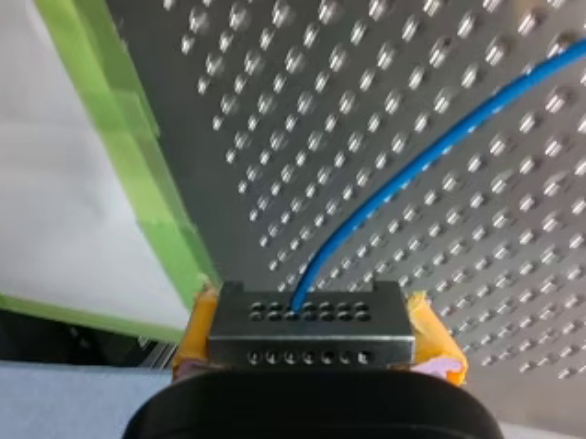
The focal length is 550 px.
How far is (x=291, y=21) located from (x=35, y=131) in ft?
0.644

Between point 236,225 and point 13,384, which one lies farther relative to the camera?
point 13,384

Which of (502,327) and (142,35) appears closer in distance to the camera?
(142,35)

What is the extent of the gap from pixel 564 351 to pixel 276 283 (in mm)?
165

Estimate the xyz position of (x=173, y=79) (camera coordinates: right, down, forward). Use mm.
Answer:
(-56, -66, 264)

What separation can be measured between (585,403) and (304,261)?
6.97 inches

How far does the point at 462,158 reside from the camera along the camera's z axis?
232mm

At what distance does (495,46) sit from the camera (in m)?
0.197

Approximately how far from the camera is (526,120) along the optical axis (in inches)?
8.28

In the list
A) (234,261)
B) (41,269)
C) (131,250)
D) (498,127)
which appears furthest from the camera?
(41,269)

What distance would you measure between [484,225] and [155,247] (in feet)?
0.701

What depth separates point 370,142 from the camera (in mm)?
245

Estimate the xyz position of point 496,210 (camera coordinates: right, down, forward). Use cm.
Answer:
(9.0, -0.4, 24.3)

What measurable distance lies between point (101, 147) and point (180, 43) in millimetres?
100

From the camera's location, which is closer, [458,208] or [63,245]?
[458,208]

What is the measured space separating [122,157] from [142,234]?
65 millimetres

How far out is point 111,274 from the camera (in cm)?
41.9

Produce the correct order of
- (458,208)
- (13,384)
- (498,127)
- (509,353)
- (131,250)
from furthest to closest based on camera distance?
(13,384) > (131,250) > (509,353) > (458,208) > (498,127)

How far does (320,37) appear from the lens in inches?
8.67

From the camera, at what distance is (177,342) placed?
0.467 metres

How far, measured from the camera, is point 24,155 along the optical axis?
0.363 meters

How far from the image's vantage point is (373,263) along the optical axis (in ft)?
0.972

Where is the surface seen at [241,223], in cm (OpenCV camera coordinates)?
(-3.0, 0.2, 31.7)
